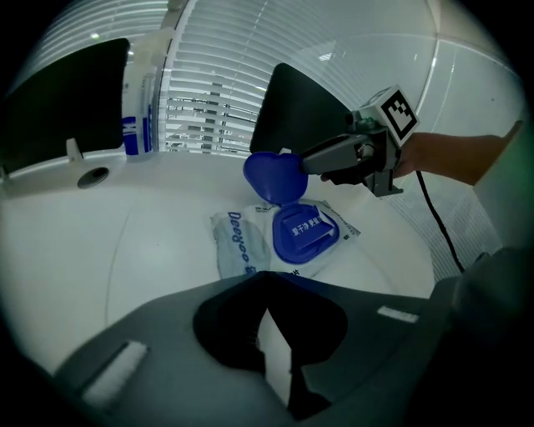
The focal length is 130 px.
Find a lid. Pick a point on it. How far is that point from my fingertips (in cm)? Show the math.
Where the fingertips would meet: pixel (276, 269), depth ≈ 11.0 cm
Lid: pixel (275, 175), depth ≈ 15.5 cm
Ahead = object depth − fingertip depth = 15.5 − 11.0 = 4.5 cm
Right of the fingertips ≈ 0.3 cm
Down from the fingertips ≈ -9.9 cm
Straight-line distance = √(ahead² + right² + down²) = √(4.5² + 0.3² + (-9.9)²) = 10.9 cm
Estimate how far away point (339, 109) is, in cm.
28.3
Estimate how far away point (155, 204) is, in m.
0.127
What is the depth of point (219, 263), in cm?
10.4
